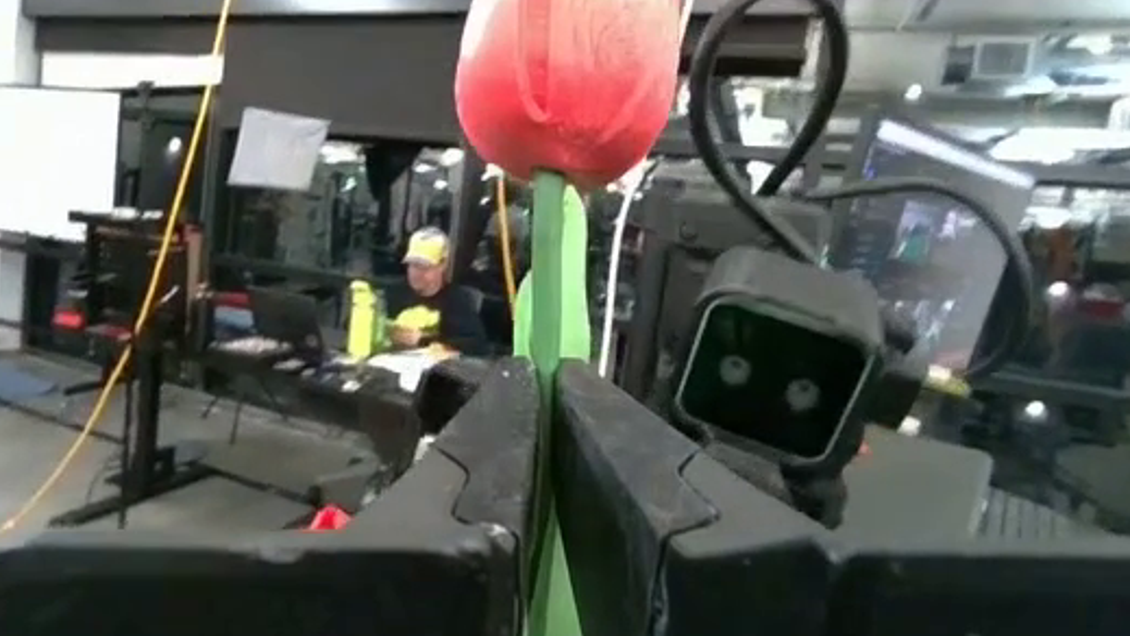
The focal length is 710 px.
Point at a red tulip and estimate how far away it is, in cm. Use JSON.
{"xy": [571, 33], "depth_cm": 9.5}
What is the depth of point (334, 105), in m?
3.546
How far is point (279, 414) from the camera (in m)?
3.832
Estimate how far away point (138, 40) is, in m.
4.003
